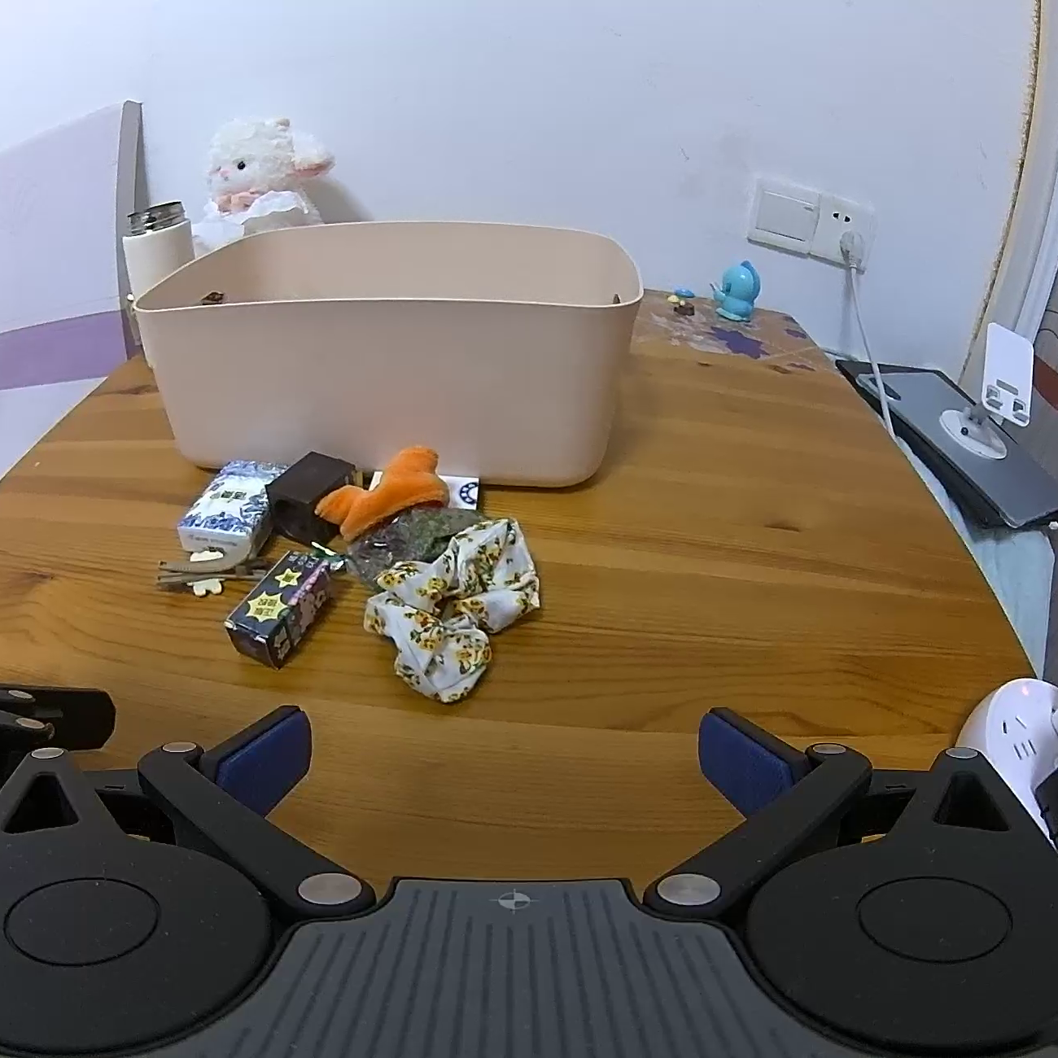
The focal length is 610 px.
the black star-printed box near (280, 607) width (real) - 3cm
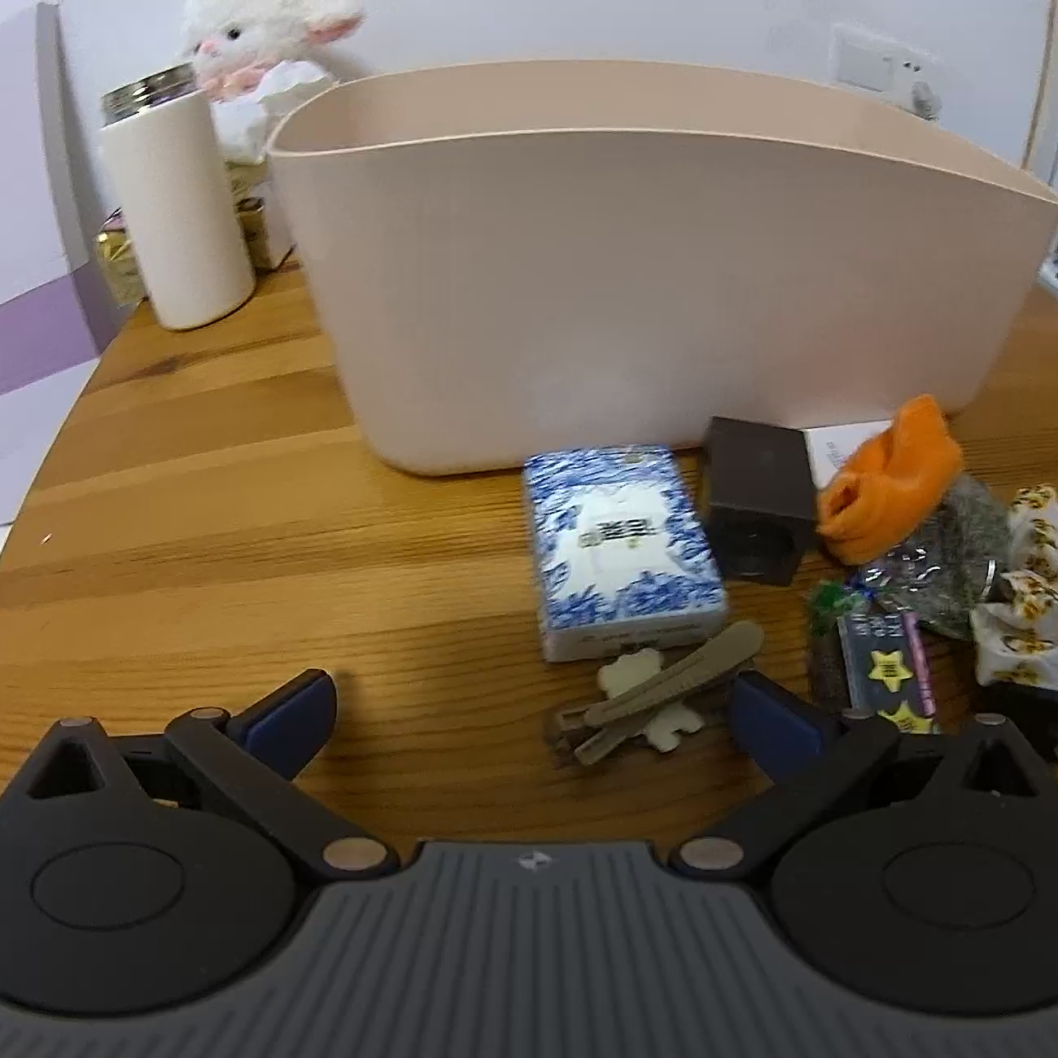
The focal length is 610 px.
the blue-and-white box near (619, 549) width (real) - 5cm
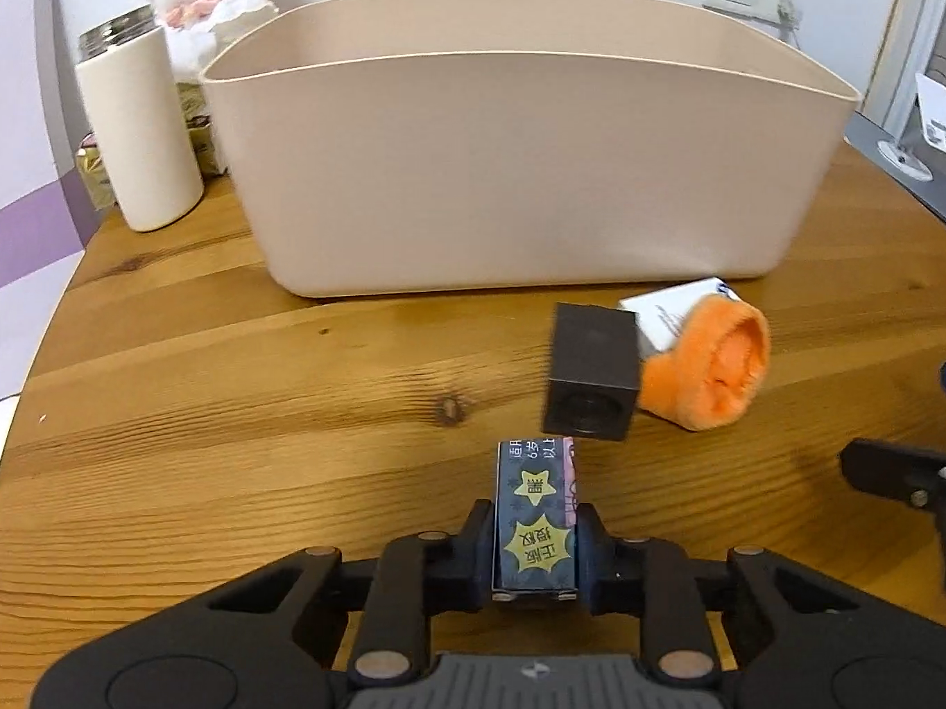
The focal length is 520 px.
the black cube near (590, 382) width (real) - 3cm
